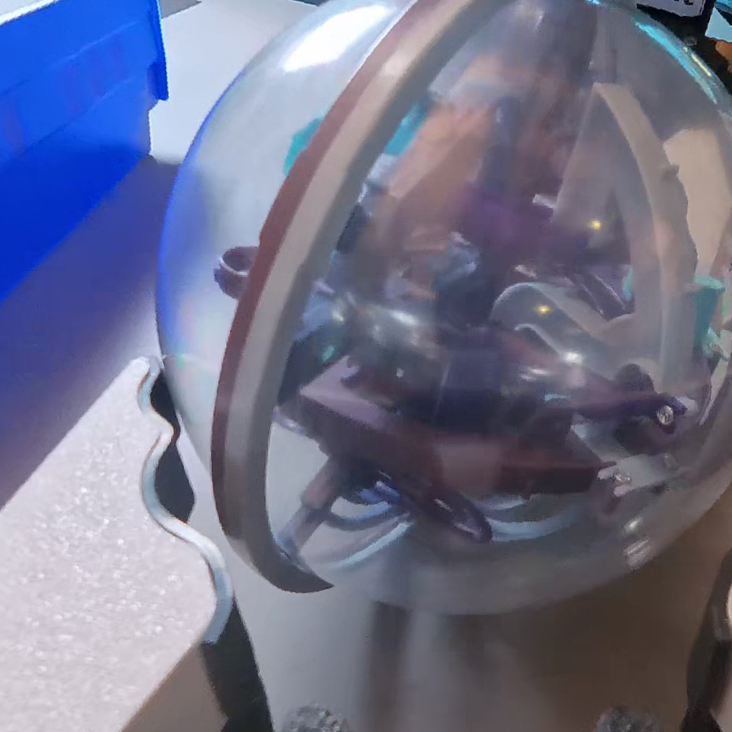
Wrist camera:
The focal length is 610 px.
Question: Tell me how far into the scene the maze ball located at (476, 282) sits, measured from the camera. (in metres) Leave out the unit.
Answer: 0.102

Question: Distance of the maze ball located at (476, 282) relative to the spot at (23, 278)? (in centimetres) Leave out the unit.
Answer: 26.0

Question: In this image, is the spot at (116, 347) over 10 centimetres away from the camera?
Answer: Yes

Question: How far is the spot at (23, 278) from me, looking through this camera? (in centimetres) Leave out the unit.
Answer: 30.3

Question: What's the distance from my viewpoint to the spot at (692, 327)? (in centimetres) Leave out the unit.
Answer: 10.3

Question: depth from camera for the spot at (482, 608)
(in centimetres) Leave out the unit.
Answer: 12.2

